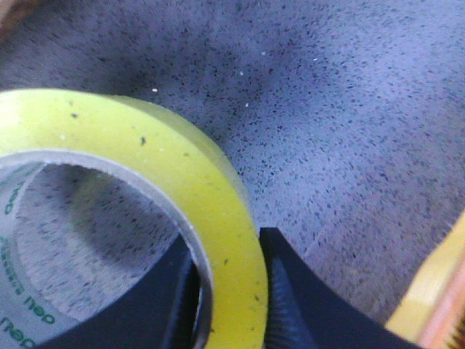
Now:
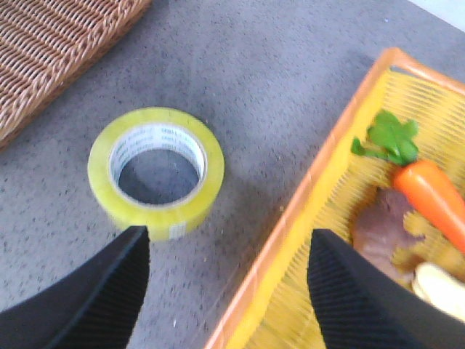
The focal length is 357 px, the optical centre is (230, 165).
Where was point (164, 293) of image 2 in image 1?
out of view
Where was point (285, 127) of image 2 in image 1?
[374, 127]
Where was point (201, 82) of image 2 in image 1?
[243, 35]
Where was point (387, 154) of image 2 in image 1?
out of view
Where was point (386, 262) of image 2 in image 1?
out of view
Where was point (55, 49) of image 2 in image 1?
out of view
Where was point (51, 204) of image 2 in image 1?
out of view
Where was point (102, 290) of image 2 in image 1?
on the gripper
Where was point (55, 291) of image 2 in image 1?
on the gripper
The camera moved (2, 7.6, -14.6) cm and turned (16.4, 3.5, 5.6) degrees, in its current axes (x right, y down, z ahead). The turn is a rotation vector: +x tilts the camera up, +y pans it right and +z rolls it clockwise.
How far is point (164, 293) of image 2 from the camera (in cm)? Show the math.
In image 1: out of view, so can't triangulate
Depth: about 30.4 cm
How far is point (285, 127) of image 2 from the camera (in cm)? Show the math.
In image 1: (374, 127)
Lens distortion: small
Without the rotation = (374, 127) rotated by (-16.4, -3.5, -5.6) degrees = (351, 217)
Parallax in y = 217 - 127 = 90 px
Pixels from centre = 217 - 165 = 52 px
Depth = (focal length * move down - pixels from centre * move ahead) / parallax = (357 * 7.6 - 52 * (-14.6)) / 90 = (2713.2 - (-759.2)) / 90 = 3472.4 / 90 = 38.6 cm
